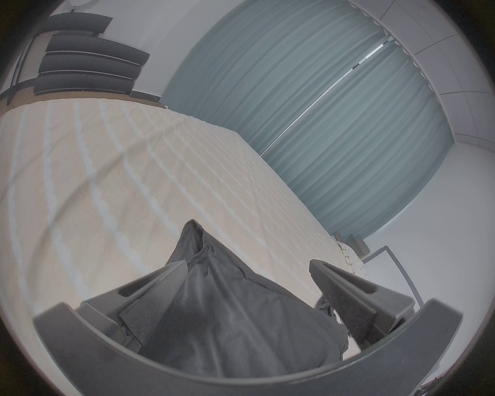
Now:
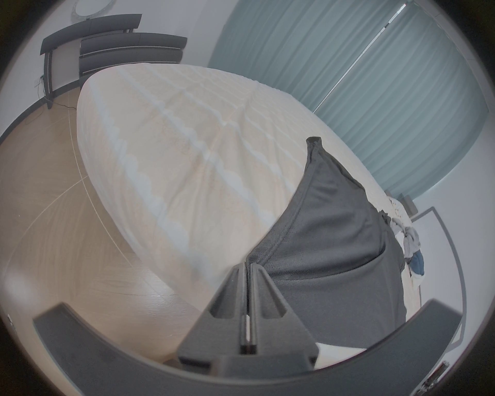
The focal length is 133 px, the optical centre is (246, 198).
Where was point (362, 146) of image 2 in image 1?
[314, 188]
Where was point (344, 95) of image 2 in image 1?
[298, 136]
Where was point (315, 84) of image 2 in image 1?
[269, 122]
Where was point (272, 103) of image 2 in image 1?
[174, 158]
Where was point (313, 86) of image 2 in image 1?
[267, 124]
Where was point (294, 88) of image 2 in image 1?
[246, 125]
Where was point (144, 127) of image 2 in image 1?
out of view
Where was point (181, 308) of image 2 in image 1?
out of view
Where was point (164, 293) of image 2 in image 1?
out of view
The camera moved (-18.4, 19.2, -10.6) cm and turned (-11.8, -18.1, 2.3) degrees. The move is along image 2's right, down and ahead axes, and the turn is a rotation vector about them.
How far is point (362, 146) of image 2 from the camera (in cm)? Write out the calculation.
Same point in image 1: (314, 188)
Lens distortion: too large to triangulate
Depth ≈ 109.9 cm
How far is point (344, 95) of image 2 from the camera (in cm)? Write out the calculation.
Same point in image 1: (298, 136)
Lens distortion: too large to triangulate
Depth ≈ 94.7 cm
